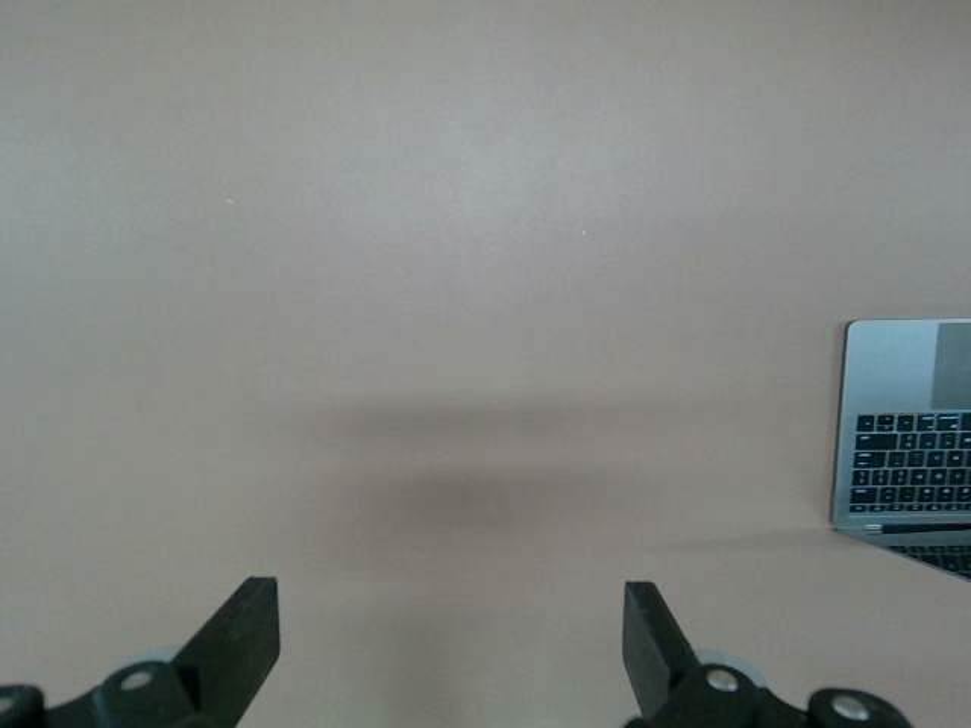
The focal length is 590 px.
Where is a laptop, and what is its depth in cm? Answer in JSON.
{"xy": [901, 481], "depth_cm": 57.3}
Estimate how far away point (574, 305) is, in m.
0.56
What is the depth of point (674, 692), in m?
0.10
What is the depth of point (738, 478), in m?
0.58
